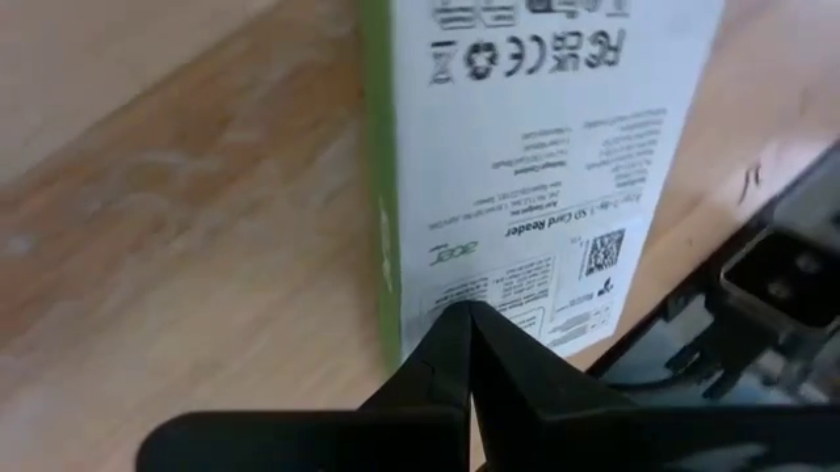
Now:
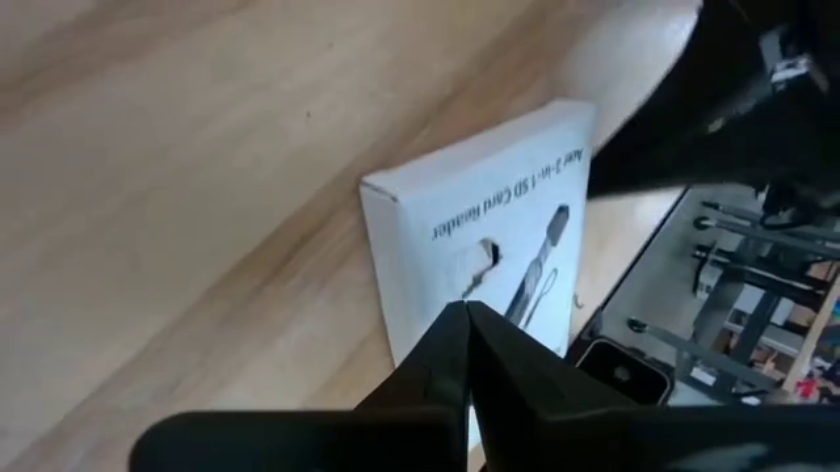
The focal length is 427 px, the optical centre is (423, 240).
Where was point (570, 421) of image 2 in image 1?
on the gripper
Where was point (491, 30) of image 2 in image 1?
out of view
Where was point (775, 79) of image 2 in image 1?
out of view
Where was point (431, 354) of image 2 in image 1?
on the gripper
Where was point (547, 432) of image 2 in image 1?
on the gripper
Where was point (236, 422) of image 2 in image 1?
on the gripper
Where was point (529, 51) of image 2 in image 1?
out of view
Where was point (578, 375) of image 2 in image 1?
on the gripper
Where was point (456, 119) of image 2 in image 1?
out of view
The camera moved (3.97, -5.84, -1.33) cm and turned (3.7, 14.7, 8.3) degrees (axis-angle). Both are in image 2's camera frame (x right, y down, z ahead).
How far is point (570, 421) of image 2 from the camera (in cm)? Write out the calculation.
In image 1: it moves with the camera, so can't triangulate
Depth ≈ 4.8 cm
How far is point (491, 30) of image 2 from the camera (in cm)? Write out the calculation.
In image 1: out of view, so can't triangulate
Depth ≈ 11.2 cm
